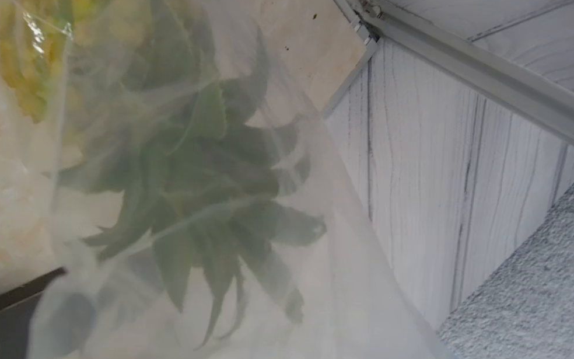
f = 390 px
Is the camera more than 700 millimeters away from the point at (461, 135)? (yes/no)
No.
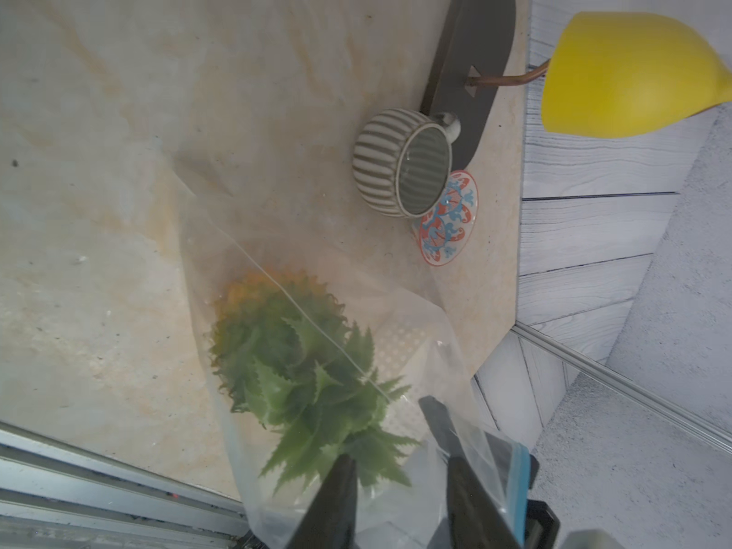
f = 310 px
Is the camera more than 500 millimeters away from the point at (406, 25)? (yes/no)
No.
